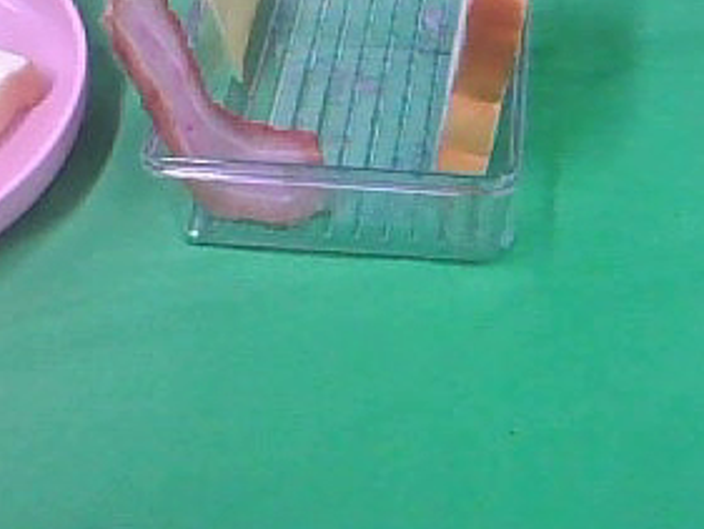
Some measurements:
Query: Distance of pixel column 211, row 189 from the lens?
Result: 46.5 cm.
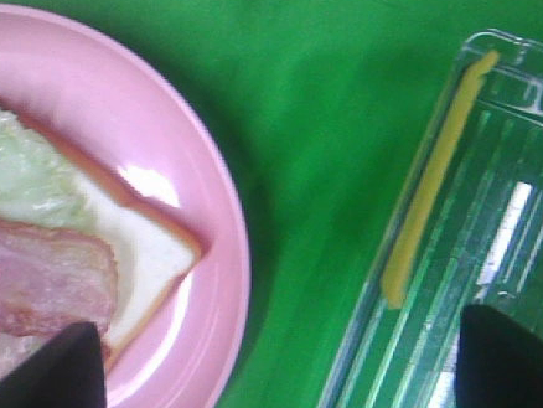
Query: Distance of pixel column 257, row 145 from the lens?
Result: 27.5 cm.
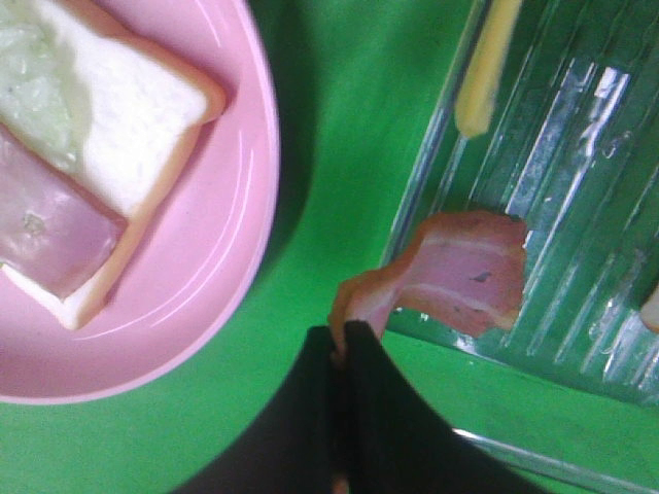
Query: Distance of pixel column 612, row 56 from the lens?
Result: 17.0 cm.
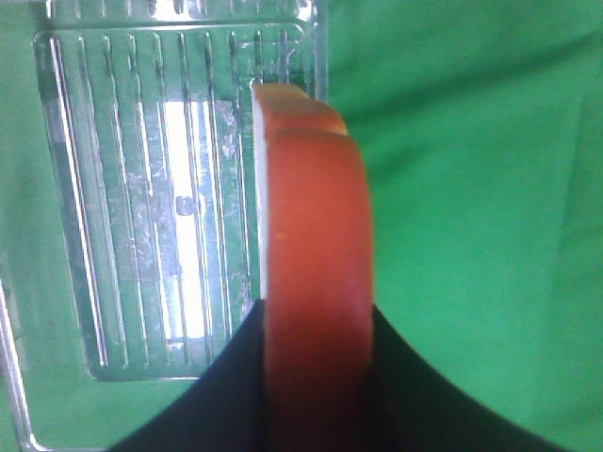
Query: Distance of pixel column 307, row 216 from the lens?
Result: 7.8 cm.
